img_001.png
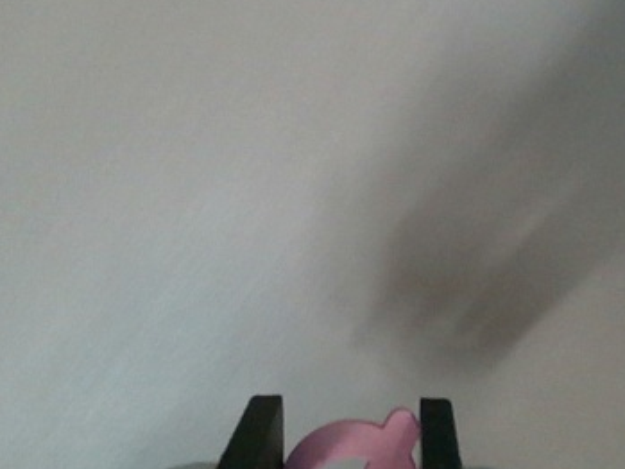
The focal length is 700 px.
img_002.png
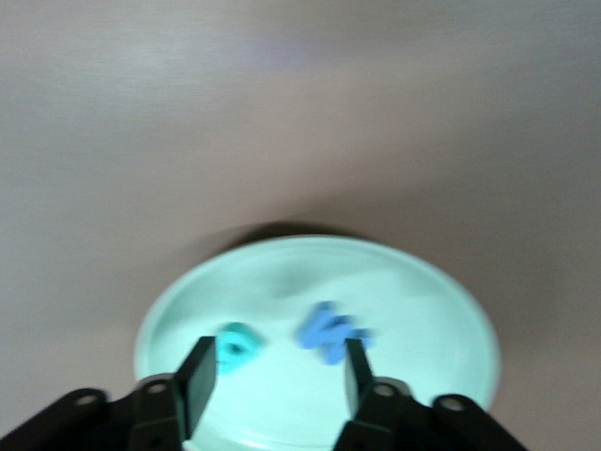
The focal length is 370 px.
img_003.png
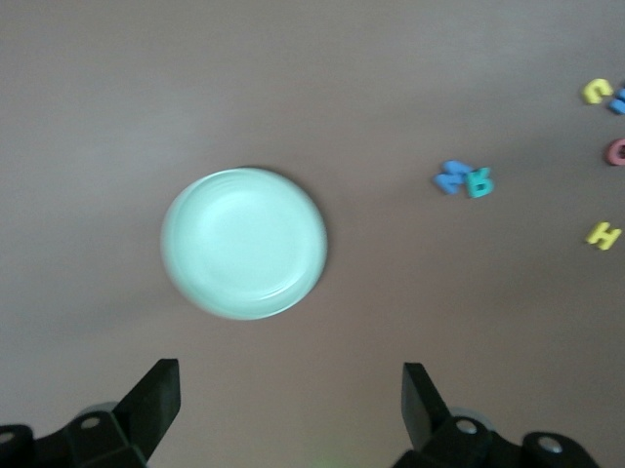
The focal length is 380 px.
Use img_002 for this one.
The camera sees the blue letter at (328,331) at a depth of 0.210 metres.
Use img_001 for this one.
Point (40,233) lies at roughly 0.217 metres from the camera.
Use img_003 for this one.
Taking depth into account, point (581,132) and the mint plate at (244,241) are 0.449 metres apart.
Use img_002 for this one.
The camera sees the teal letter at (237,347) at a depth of 0.217 metres.
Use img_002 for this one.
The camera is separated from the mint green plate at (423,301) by 0.199 metres.
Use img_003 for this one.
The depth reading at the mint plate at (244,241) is 0.500 metres.
